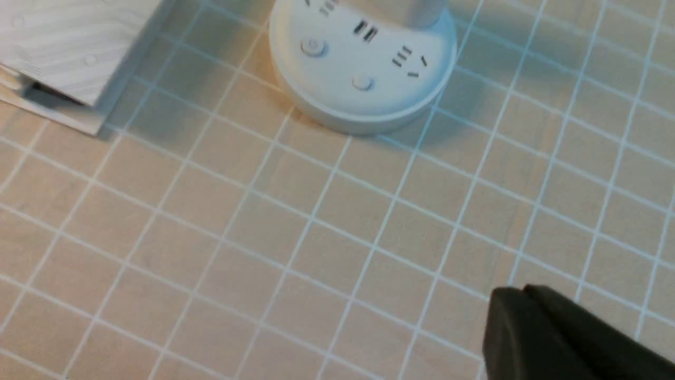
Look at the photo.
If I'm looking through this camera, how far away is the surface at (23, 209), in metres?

Approx. 0.311 metres.

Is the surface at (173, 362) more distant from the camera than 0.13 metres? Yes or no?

Yes.

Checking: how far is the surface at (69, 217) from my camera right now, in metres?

Approx. 0.313 metres.

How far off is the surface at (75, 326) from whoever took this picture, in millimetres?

Approx. 301 millimetres.

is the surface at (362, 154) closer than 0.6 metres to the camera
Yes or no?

Yes.

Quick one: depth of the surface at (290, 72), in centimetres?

Approx. 32.4 centimetres.

